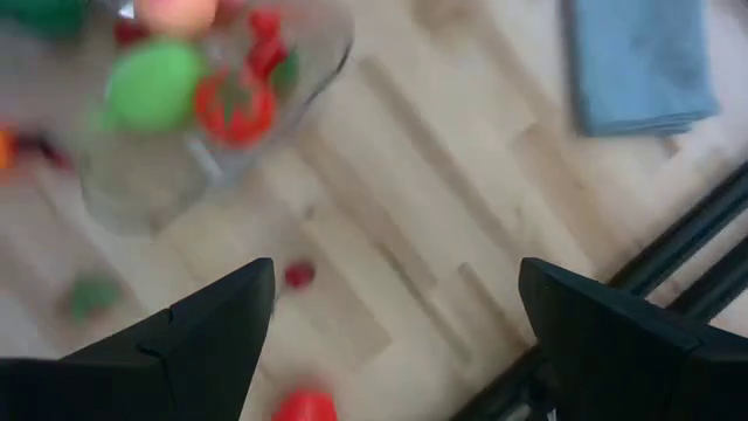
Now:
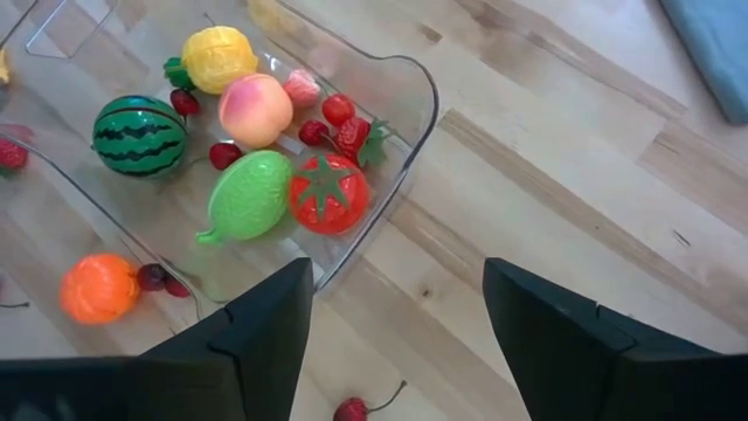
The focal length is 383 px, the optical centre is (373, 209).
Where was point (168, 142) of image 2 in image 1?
[67, 5]
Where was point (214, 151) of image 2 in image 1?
[119, 30]
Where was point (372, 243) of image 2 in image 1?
[270, 158]
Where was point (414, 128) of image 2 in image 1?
[328, 63]
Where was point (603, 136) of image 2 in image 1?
[489, 116]
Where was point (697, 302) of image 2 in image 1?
[513, 262]
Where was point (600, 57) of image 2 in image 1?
[507, 47]
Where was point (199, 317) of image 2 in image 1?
[84, 193]
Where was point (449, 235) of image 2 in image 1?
[341, 169]
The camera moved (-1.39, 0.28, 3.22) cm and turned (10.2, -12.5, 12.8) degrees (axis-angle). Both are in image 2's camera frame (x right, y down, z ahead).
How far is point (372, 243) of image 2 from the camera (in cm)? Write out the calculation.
In image 1: (270, 158)
Lens distortion: small
Without the rotation = (270, 158) rotated by (-10.2, 12.5, -12.8) degrees = (355, 241)
Disparity in x = 355 - 372 = -17 px
Pixels from centre = 355 - 373 = -18 px
Depth = (focal length * move right - pixels from centre * move ahead) / disparity = (383 * (-1.39) - (-18) * 3.22) / (-17) = (-532.37 - (-57.96)) / (-17) = -474.41 / (-17) = 27.9 cm
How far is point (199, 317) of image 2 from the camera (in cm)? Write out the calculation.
In image 1: (84, 193)
Lens distortion: small
Without the rotation = (84, 193) rotated by (-10.2, 12.5, -12.8) degrees = (204, 308)
Disparity in y = 308 - 317 = -9 px, too small to triangulate
Depth by eye ≈ 29.2 cm
